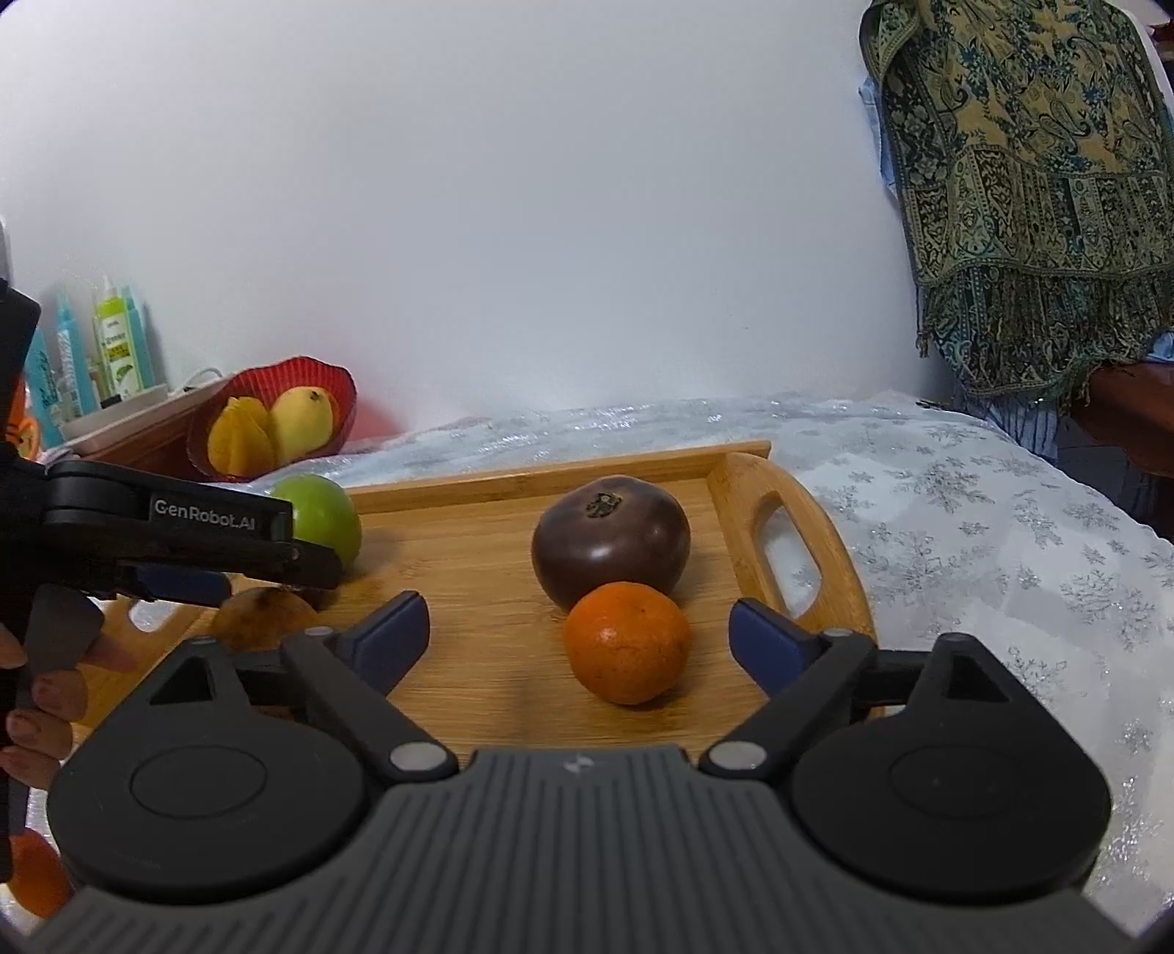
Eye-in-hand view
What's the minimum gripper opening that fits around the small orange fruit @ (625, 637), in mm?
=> 42 mm
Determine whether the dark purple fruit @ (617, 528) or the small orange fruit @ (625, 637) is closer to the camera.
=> the small orange fruit
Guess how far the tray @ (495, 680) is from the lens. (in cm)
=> 19.9 cm
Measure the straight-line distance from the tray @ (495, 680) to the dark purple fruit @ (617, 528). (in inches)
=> 3.0 in
